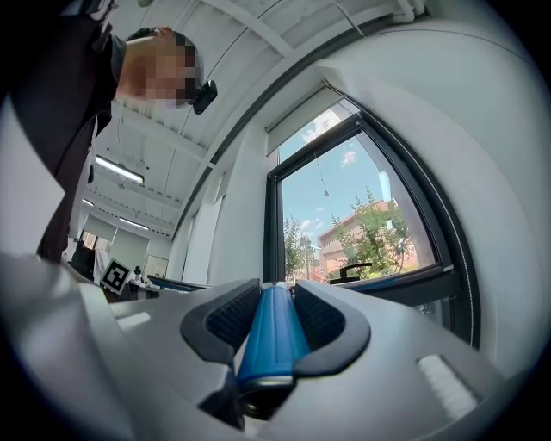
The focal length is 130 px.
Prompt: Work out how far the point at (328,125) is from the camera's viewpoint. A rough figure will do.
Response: 820 millimetres

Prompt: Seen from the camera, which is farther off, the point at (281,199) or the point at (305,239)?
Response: The point at (281,199)

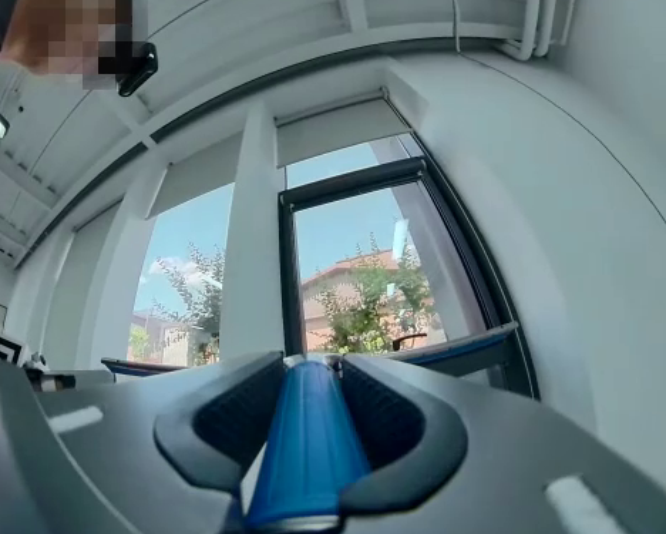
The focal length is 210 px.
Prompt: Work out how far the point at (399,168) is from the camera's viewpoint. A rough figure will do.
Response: 913 millimetres

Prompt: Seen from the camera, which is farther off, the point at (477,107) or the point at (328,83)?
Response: The point at (328,83)

